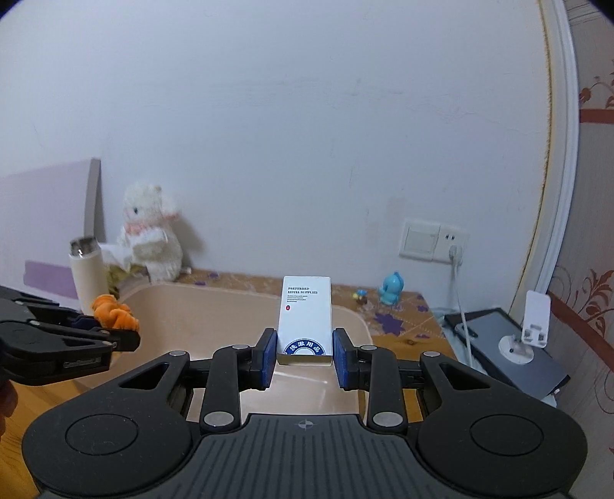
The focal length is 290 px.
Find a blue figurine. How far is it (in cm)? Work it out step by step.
Location: (393, 285)
Opposite edges: (384, 304), (397, 271)
Apparent size = √((397 - 384)² + (304 - 271)²) = 35 px
Real size ≈ 7.8 cm
Depth = focal length × real size / apparent size = 290 × 7.8 / 35 = 64.6 cm
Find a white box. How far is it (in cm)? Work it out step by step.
Location: (306, 319)
Opposite edges: (279, 320), (331, 320)
Apparent size = 331 - 279 = 52 px
Real size ≈ 2.5 cm
Depth = focal length × real size / apparent size = 290 × 2.5 / 52 = 13.9 cm
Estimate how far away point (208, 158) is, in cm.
59.2
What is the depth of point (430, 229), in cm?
62.3
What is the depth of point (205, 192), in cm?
62.3
